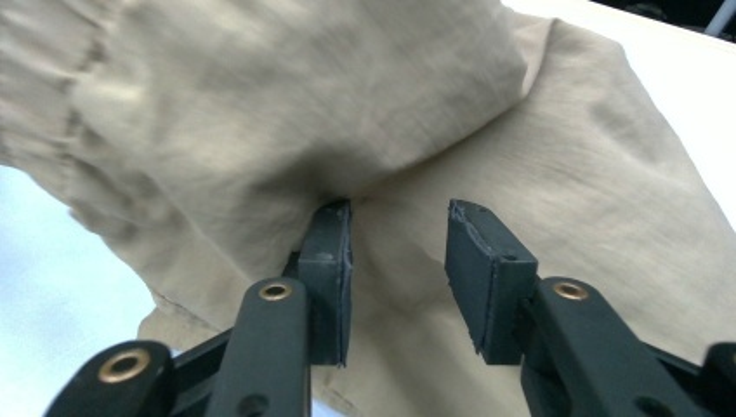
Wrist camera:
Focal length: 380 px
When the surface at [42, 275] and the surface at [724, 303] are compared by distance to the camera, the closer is the surface at [724, 303].
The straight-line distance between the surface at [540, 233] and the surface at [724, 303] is 0.085 m.
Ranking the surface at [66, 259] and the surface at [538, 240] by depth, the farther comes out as the surface at [66, 259].
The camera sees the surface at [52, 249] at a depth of 0.201 m.
